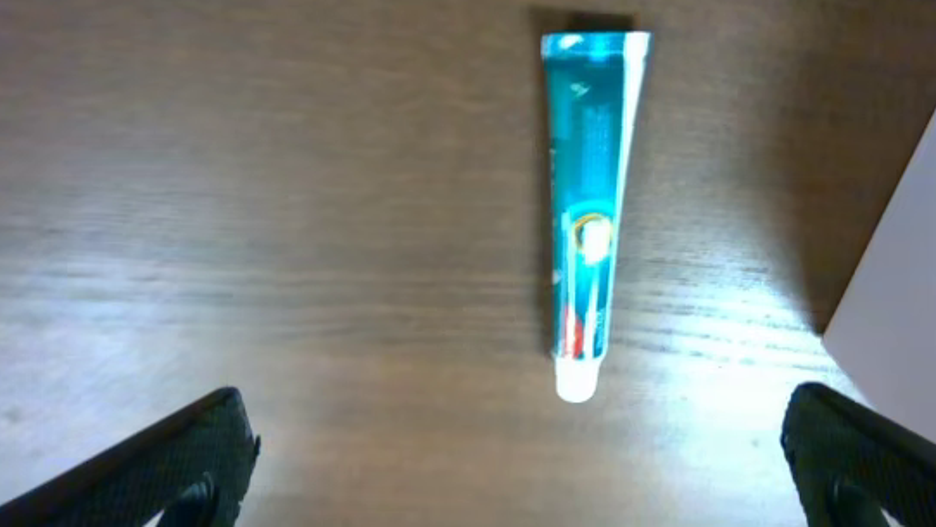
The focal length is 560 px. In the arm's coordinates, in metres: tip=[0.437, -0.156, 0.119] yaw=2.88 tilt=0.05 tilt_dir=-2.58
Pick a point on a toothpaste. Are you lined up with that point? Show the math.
Toothpaste: at (588, 201)
Where the gripper would land: (511, 170)
Offset right in the image ≈ 0.026 m
Offset up in the image ≈ -0.005 m
Image right, in the arm's axes = (cos(yaw), sin(yaw)) = (cos(2.88), sin(2.88)) = (-0.966, 0.259)
Image up, in the arm's axes = (-sin(yaw), cos(yaw)) = (-0.259, -0.966)
Move = offset right · image right + offset up · image up = 0.026 · (-0.966, 0.259) + (-0.005) · (-0.259, -0.966) = (-0.024, 0.012) m
Goal = tip + move = (0.437, -0.156) + (-0.024, 0.012) = (0.413, -0.144) m
Length of the move = √((-0.024)² + 0.012²) = 0.027 m
Lined up (within 0.02 m)? 0.027 ≥ 0.02, so no
